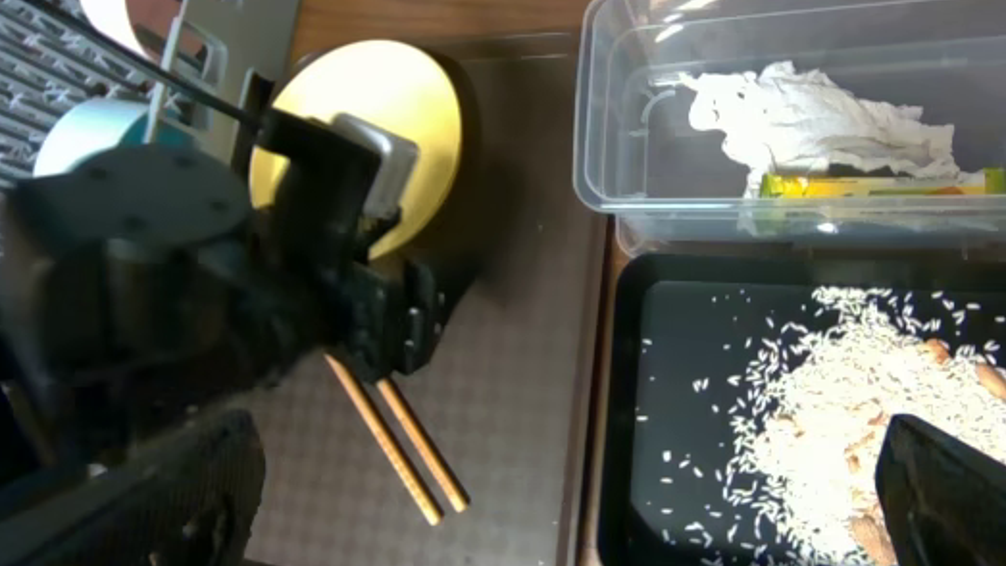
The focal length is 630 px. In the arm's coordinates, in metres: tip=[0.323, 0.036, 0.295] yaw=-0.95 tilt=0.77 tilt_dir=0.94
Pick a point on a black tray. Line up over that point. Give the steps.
Black tray: at (668, 314)
Where the gripper would land: (709, 439)
Gap right in the picture ≈ -0.021 m
Gap up in the picture ≈ 0.075 m
Picture right, in the arm's axes = (cos(yaw), sin(yaw)) = (cos(-0.95), sin(-0.95)) = (0.582, -0.813)
Picture up, in the arm's axes = (-sin(yaw), cos(yaw)) = (0.813, 0.582)
Move = gap right × picture right + gap up × picture up = -0.021 × (0.582, -0.813) + 0.075 × (0.813, 0.582) = (0.049, 0.061) m
New position = tip + move = (0.323, 0.036) + (0.049, 0.061) = (0.372, 0.097) m
Length of the move = √(0.049² + 0.061²) = 0.078 m
Lined up before the move (within 0.02 m)? 0.078 ≥ 0.02, so no
